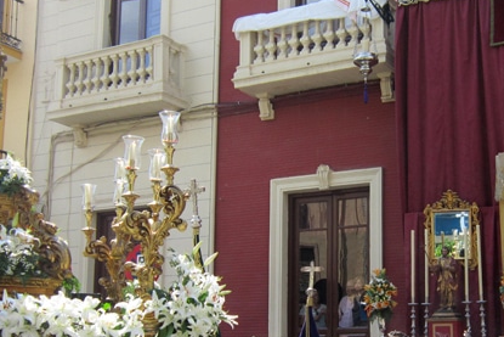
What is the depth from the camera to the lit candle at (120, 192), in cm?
634.0
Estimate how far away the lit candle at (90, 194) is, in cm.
662.7
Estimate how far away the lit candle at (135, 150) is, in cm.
592.8
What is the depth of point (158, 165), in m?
5.93
